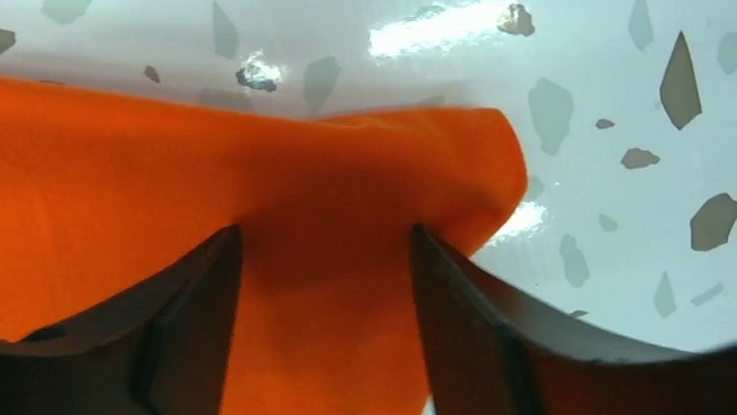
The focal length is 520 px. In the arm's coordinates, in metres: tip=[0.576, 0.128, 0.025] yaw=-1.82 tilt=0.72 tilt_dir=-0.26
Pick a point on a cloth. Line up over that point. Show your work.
Cloth: pixel (51, 195)
Going straight down, the gripper lands at: (323, 236)
Error right in the image: about -0.075 m
Error up in the image: about 0.013 m
Image right, in the arm's axes = (cos(yaw), sin(yaw)) = (cos(-1.82), sin(-1.82)) = (-0.247, -0.969)
Image up, in the arm's axes = (-sin(yaw), cos(yaw)) = (0.969, -0.247)
Move = error right * image right + error up * image up = -0.075 * (-0.247, -0.969) + 0.013 * (0.969, -0.247) = (0.031, 0.069) m
New position = tip + move = (0.576, 0.128) + (0.031, 0.069) = (0.607, 0.197) m
Distance to move = sqrt(0.031^2 + 0.069^2) = 0.076 m
Lined up before the move (within 0.02 m)? 0.076 >= 0.02, so no
